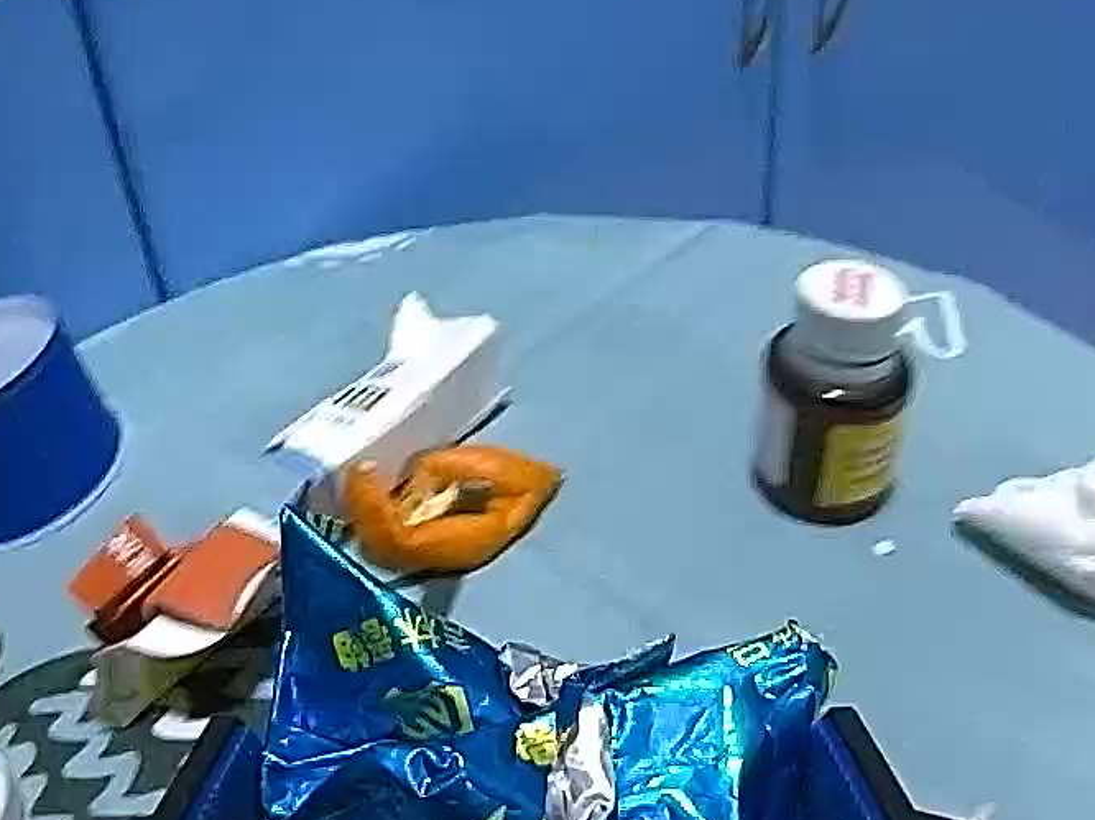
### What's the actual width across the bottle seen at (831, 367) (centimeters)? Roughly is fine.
4 centimeters

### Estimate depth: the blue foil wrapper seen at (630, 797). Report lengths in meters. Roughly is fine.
0.11 meters

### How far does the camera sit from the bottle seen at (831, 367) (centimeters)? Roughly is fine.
26 centimeters

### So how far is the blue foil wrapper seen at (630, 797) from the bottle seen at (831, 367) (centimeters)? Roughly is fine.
19 centimeters

